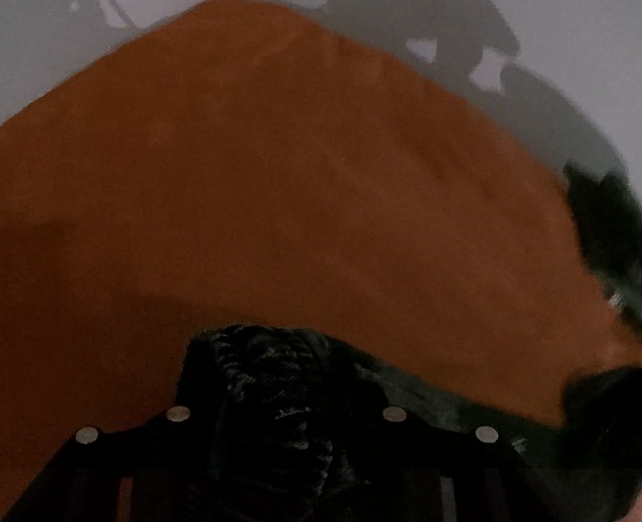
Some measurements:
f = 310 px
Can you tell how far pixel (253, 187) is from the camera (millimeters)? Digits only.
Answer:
221
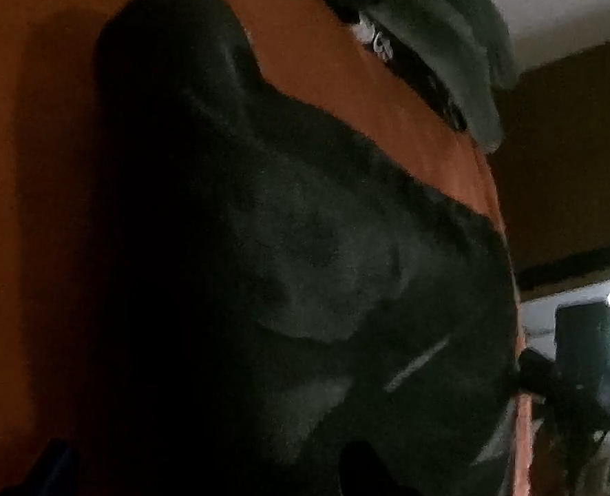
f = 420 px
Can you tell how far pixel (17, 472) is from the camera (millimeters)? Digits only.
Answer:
84
